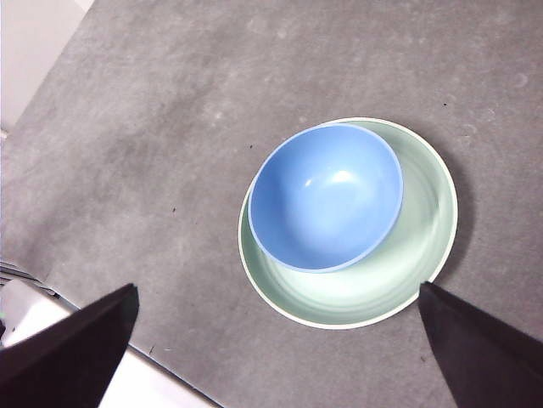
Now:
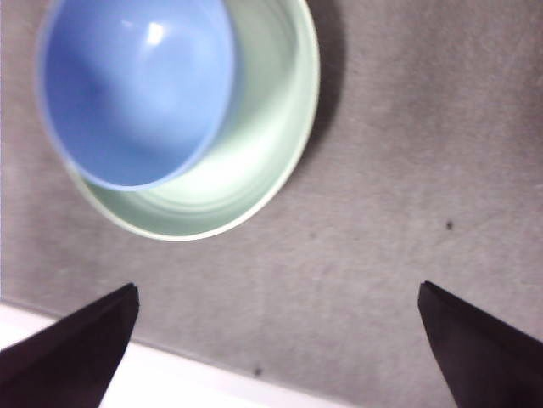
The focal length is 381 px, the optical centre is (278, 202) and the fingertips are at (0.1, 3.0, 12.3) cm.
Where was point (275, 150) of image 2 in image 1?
[405, 279]
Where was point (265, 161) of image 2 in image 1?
[394, 285]
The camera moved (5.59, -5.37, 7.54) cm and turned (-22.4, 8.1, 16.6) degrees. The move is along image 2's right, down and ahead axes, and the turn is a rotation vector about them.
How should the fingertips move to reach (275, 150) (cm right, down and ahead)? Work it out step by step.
In image 1: (405, 279)
Lens distortion: small
Corrected for the turn = (405, 279) rotated by (22.4, -8.1, -16.6) degrees = (344, 99)
Disparity in x = 344 - 275 = 69 px
Pixels from centre = 344 - 278 = 66 px
Depth = (focal length × move right - pixels from centre × move ahead) / disparity = (381 × 5.59 - 66 × 7.54) / 69 = (2129.79 - 497.64) / 69 = 1632.15 / 69 = 23.7 cm
Right of the camera = (x - centre x) × depth / focal length = (275 - 278) × 23.7 / 381 = -0.2 cm
Down from the camera = (y - centre y) × depth / focal length = (150 - 202) × 23.7 / 381 = -3.2 cm
Offset = (right, down, depth) - fingertips = (-0.2, -3.2, 23.7) - (0.1, 3.0, 12.3) = (-0.3, -6.2, 11.4) cm
Between the fingers? no
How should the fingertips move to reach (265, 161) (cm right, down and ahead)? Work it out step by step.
In image 1: (394, 285)
Lens distortion: small
Corrected for the turn = (394, 285) rotated by (22.4, -8.1, -16.6) degrees = (335, 107)
Disparity in x = 335 - 265 = 70 px
Pixels from centre = 335 - 278 = 57 px
Depth = (focal length × move right - pixels from centre × move ahead) / disparity = (381 × 5.59 - 57 × 7.54) / 70 = (2129.79 - 429.78) / 70 = 1700.01 / 70 = 24.3 cm
Right of the camera = (x - centre x) × depth / focal length = (265 - 278) × 24.3 / 381 = -0.8 cm
Down from the camera = (y - centre y) × depth / focal length = (161 - 202) × 24.3 / 381 = -2.6 cm
Offset = (right, down, depth) - fingertips = (-0.8, -2.6, 24.3) - (0.1, 3.0, 12.3) = (-0.9, -5.6, 12.0) cm
Between the fingers? no
